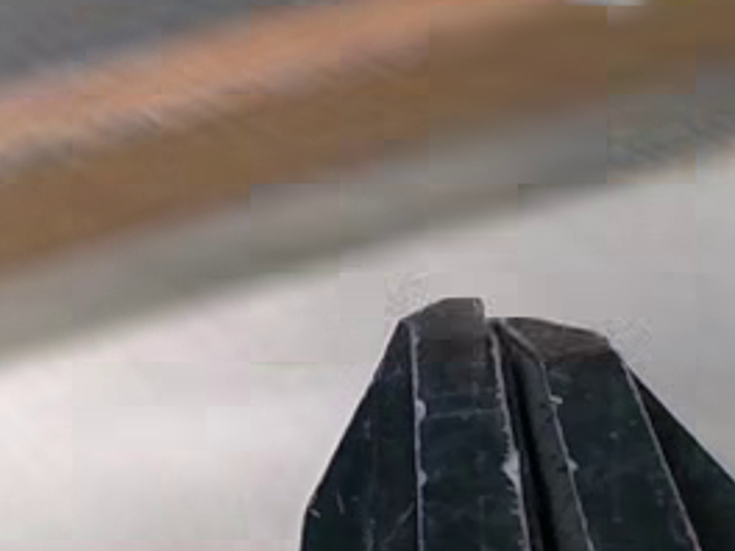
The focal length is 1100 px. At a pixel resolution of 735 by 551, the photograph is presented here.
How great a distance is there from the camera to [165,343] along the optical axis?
0.132m

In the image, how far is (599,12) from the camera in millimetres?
121

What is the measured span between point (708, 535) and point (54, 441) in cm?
8.1

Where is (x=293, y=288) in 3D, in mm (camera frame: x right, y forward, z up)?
(-9, 133, -2)

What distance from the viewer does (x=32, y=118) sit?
0.117 meters

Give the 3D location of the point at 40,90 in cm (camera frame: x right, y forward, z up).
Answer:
(-3.5, 12.0, 2.0)

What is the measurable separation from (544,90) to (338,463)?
6.0 cm

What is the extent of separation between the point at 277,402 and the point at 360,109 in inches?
1.36

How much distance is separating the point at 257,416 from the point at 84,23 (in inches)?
1.91

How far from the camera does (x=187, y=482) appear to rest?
0.400 feet

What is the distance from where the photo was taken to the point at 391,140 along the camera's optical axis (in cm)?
13.2

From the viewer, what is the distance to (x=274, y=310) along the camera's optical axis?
13.2cm

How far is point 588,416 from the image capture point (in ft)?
0.267

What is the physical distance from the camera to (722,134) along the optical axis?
13.6cm

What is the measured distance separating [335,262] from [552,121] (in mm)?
33

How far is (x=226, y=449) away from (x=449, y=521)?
2.35 inches

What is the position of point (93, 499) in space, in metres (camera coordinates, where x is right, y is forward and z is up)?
(-0.030, 0.122, -0.025)

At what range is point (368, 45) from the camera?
11.8 cm
